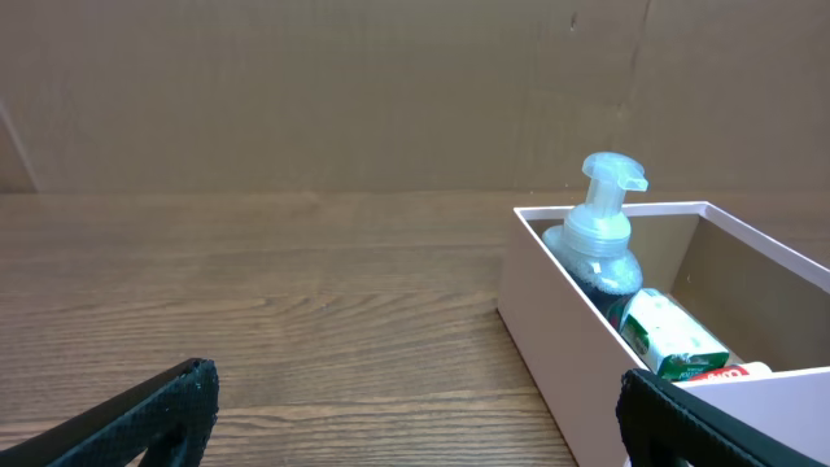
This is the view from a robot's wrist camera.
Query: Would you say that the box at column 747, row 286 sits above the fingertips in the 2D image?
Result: yes
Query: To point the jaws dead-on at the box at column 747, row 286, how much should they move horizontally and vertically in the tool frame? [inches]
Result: 10.6 to the right, 4.4 down
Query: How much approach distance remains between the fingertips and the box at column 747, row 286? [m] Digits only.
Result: 0.215
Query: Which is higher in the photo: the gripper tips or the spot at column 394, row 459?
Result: the gripper tips
